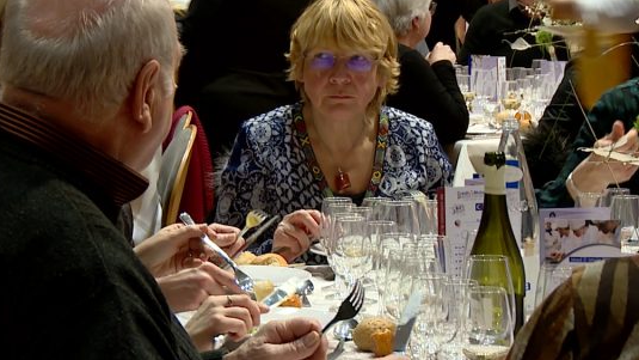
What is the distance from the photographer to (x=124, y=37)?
1.81 meters

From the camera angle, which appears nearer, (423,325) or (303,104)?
(423,325)

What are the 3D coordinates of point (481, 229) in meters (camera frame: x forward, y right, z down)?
(2.73, 0.35, 0.11)

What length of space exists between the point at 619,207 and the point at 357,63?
1.06m

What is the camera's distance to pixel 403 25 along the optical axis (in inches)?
255

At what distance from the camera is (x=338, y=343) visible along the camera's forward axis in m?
2.44

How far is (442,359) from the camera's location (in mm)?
2277

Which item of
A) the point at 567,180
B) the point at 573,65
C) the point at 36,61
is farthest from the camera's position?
the point at 573,65

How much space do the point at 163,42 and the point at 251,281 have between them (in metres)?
1.16

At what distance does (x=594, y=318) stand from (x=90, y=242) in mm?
678

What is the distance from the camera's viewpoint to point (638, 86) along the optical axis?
4.14 m

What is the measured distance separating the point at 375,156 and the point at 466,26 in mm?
6298

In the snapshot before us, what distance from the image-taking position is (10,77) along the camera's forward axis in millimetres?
1821

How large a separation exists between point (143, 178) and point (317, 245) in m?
1.53

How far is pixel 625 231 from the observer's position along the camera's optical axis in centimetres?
319

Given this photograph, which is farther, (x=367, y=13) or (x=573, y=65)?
(x=573, y=65)

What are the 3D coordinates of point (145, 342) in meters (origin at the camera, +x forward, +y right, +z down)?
(1.65, -0.22, 0.21)

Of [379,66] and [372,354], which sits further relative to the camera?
[379,66]

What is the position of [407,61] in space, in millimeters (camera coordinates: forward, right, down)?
(5521, 382, -510)

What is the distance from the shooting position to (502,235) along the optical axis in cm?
270

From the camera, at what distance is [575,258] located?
95.2 inches

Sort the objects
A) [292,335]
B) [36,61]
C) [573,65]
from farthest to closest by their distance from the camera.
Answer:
[573,65], [292,335], [36,61]

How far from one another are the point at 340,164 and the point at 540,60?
11.1ft
